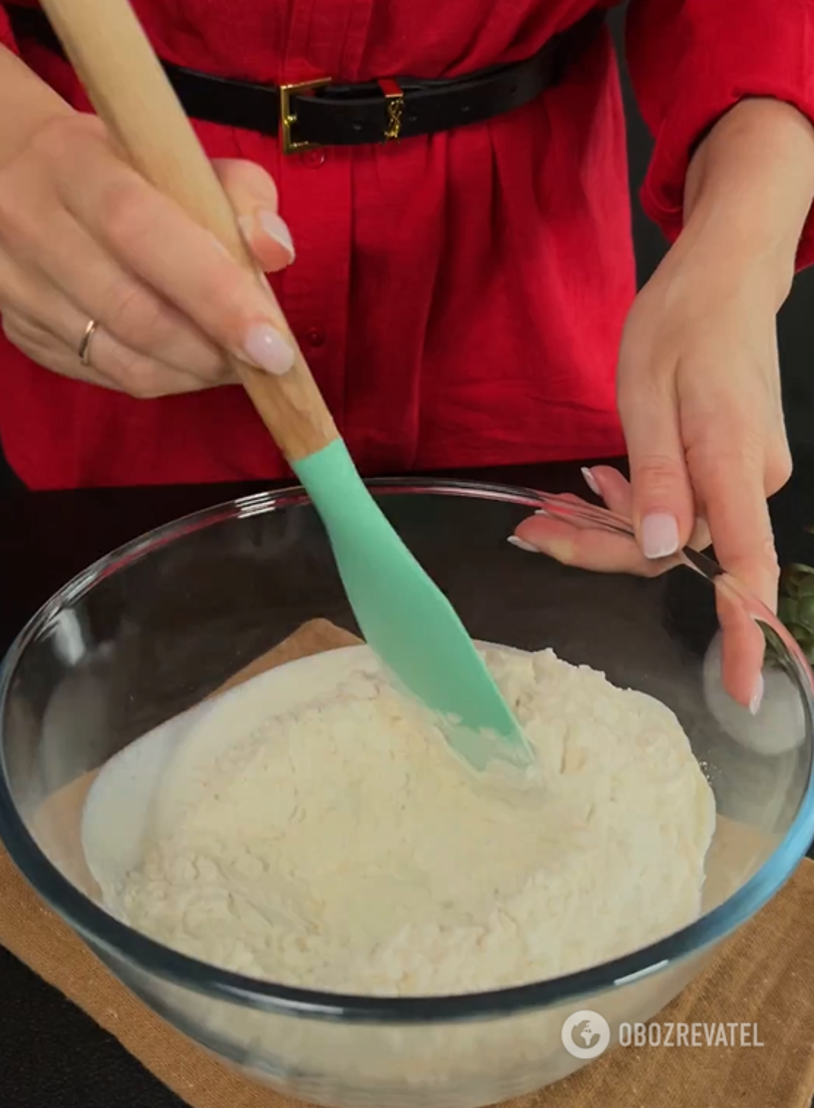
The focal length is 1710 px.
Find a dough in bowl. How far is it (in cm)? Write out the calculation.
Position in the image: (404, 831)
Edges: (84, 835), (710, 826)
Apparent span = sqrt((710 - 84)^2 + (835 - 826)^2) = 626 px
Actual span ≈ 18.9 cm
Depth = focal length * actual span / apparent span = 1710 * 18.9 / 626 = 51.6 cm
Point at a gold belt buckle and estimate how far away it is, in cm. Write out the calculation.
Position in the image: (293, 117)
Edges: (288, 152), (301, 81)
Apparent span = sqrt((301 - 288)^2 + (152 - 81)^2) = 72 px
Actual span ≈ 2.7 cm
Depth = focal length * actual span / apparent span = 1710 * 2.7 / 72 = 64.1 cm
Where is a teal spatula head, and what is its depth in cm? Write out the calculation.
Position in the image: (408, 614)
Edges: (309, 456), (522, 766)
Apparent span = sqrt((522 - 309)^2 + (766 - 456)^2) = 376 px
Actual span ≈ 11.5 cm
Depth = focal length * actual span / apparent span = 1710 * 11.5 / 376 = 52.3 cm
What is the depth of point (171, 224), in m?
0.462
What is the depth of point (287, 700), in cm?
58.3
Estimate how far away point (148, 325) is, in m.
0.498
